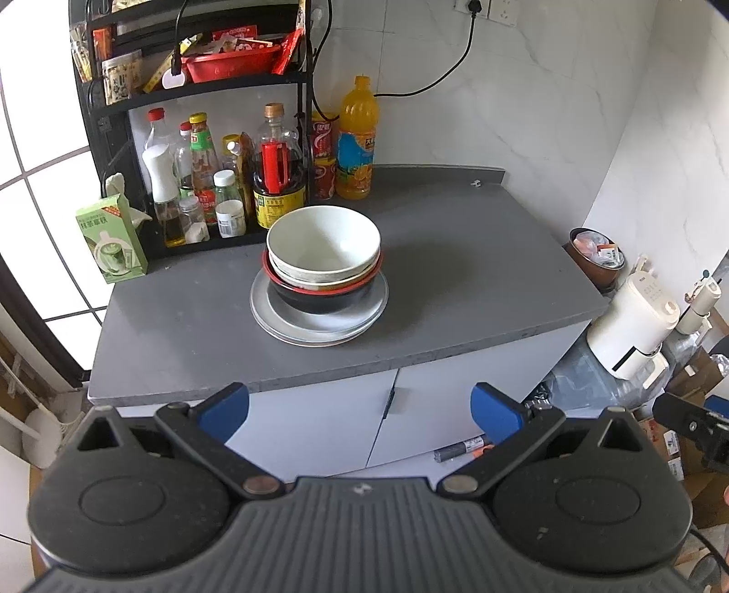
Along the viewing direction, how far away is the surface at (379, 356)? -> About 18.6 inches
Next: the black rack at (192, 89) or the surface at (562, 118), which is closer to the camera? -> The black rack at (192, 89)
What's the camera depth reading for the grey counter at (479, 274)? -> About 23.8 inches
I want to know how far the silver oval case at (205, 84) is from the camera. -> Not in frame
Roughly how far is the surface at (397, 275) from the white bowl at (324, 242) in the actual scene? -> About 5.9 inches
Find out if the flat grey plates at (319, 326) is farther than 30 inches from the camera -> Nope
Now determine: the surface at (564, 512) or the surface at (553, 137), which is farther from the camera? -> The surface at (553, 137)
